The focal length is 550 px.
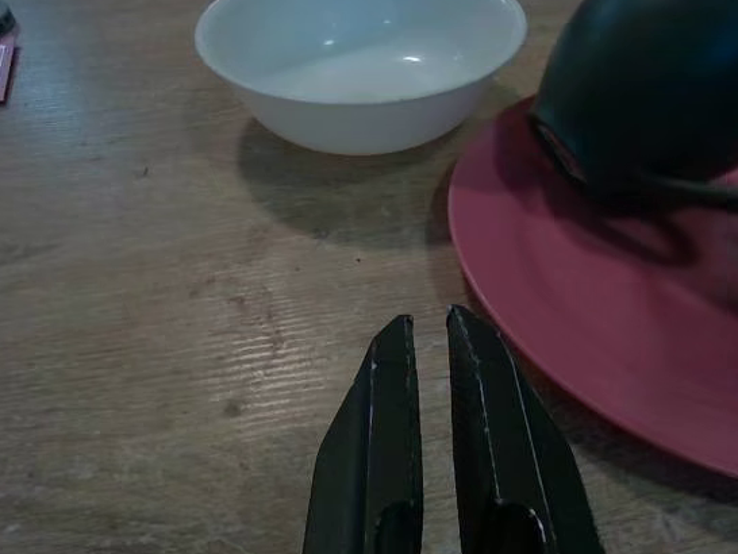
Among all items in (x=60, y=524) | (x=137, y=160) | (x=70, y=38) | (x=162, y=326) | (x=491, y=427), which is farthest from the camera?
(x=70, y=38)

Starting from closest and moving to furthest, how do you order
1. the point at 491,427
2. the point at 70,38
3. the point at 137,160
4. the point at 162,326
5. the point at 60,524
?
1. the point at 491,427
2. the point at 60,524
3. the point at 162,326
4. the point at 137,160
5. the point at 70,38

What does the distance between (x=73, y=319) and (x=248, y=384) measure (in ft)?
0.241

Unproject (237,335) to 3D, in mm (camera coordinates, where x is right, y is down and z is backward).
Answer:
(-45, 20, -194)

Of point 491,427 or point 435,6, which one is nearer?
point 491,427

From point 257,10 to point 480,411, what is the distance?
0.266m

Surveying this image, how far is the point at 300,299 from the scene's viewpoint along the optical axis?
0.203 meters

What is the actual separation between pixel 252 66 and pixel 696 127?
191mm

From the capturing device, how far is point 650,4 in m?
0.175

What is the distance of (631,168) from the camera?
0.627 feet

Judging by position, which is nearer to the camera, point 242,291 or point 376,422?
point 376,422

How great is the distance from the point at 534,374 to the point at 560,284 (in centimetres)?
3.4

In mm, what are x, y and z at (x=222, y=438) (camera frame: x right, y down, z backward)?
(-43, 48, -168)

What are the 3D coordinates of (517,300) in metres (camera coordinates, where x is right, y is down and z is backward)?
(0.049, 0.008, -0.182)

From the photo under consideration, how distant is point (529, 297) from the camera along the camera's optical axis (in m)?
0.183

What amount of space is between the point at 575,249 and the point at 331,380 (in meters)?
0.101

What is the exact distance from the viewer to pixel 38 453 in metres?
0.169

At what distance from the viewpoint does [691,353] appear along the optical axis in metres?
0.174

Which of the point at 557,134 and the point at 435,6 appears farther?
the point at 435,6

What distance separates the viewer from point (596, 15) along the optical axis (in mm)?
186

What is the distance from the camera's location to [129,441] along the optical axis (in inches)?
6.63

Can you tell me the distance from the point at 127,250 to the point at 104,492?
0.329ft

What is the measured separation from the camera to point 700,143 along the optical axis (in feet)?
0.602
